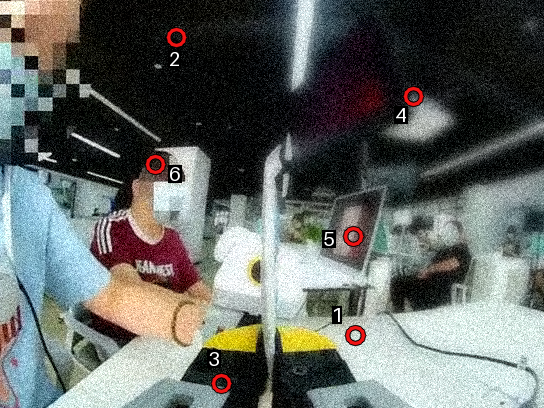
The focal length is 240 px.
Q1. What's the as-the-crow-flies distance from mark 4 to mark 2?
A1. 2844 mm.

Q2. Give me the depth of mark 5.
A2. 627 mm.

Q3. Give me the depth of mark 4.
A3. 2327 mm.

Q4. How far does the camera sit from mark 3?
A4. 58 mm.

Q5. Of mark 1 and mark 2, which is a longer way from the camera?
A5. Mark 2.

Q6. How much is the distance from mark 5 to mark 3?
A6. 618 mm.

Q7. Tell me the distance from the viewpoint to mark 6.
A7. 666 mm.

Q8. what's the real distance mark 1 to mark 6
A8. 724 mm.

